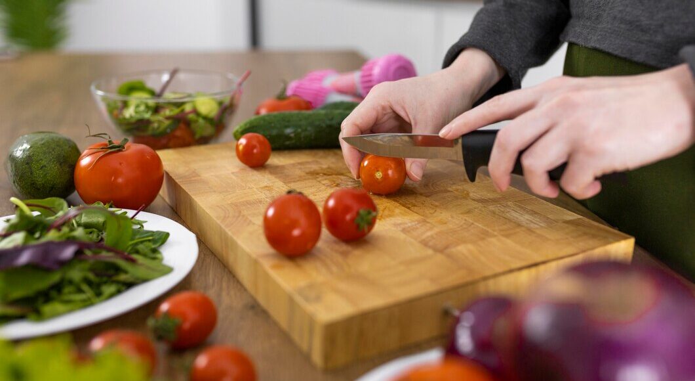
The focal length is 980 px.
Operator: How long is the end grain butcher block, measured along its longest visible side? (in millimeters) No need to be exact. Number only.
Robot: 353
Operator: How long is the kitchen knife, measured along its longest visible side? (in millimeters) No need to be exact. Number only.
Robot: 233
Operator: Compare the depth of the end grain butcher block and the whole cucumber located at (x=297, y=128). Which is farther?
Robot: whole cucumber
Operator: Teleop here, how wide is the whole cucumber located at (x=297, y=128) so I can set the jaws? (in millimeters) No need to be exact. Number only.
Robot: 38
